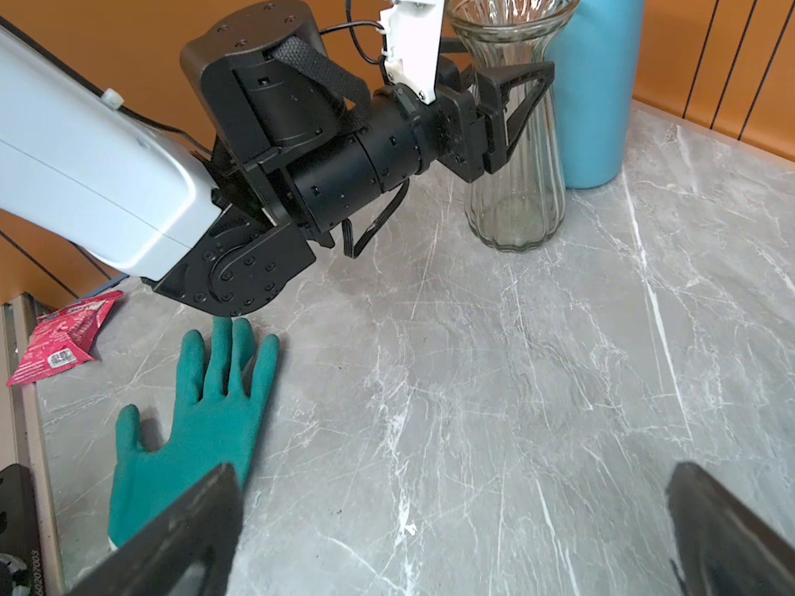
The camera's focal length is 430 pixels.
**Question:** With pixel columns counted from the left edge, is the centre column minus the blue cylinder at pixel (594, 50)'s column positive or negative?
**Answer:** negative

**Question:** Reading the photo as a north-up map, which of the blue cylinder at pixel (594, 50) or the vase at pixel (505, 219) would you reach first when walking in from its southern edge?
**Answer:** the vase

